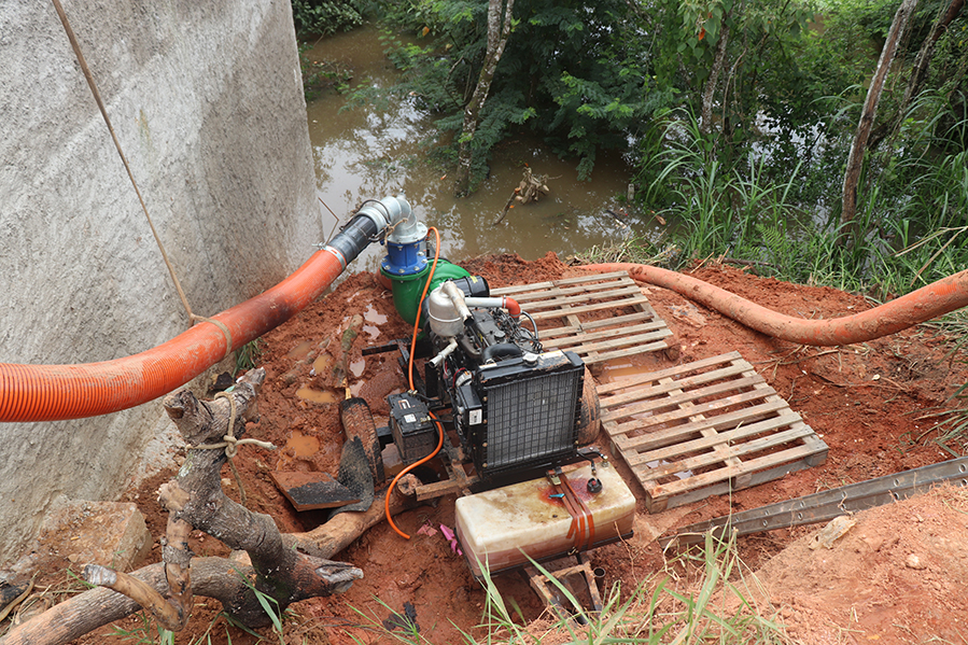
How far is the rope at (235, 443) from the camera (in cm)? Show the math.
Edge pixels: (220, 392), (246, 505)
True size ≈ 36.9 cm
Size in pixels = sqrt((246 - 220)^2 + (505 - 392)^2) = 116 px
Focal length ≈ 590 px
Distance = focal length * true size / size in pixels = 590 * 36.9 / 116 = 187.7 cm
